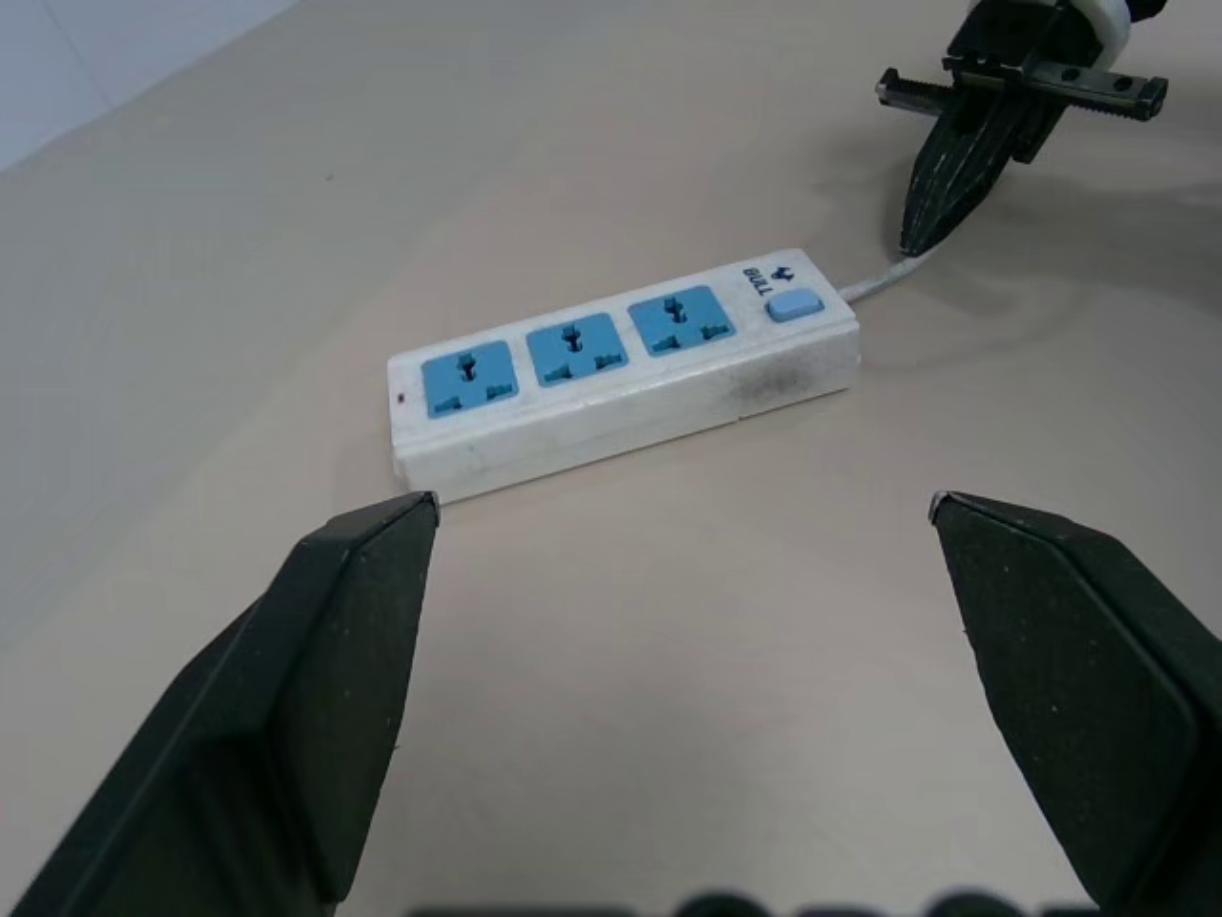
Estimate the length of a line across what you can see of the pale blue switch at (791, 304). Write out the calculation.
Actual span ≈ 1.9 cm
Opposite edges: (768, 311), (817, 297)
Span in the image = √((817 - 768)² + (311 - 297)²) = 51 px
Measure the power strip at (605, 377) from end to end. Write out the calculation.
Actual span ≈ 17.2 cm
Opposite edges: (392, 437), (850, 310)
Span in the image = √((850 - 392)² + (437 - 310)²) = 475 px
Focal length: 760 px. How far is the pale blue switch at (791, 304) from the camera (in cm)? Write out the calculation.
Distance from the camera = focal length · actual span / span in the image = 760 · 1.9 / 51 = 28.3 cm
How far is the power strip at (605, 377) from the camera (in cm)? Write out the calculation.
Distance from the camera = focal length · actual span / span in the image = 760 · 17.2 / 475 = 27.5 cm
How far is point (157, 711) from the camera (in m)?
0.062
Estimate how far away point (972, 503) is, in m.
0.094
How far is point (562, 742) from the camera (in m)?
0.218
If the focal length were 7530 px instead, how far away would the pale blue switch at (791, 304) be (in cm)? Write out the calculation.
Distance from the camera = focal length · actual span / span in the image = 7530 · 1.9 / 51 = 280.5 cm
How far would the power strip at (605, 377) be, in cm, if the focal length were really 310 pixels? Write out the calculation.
Distance from the camera = focal length · actual span / span in the image = 310 · 17.2 / 475 = 11.2 cm
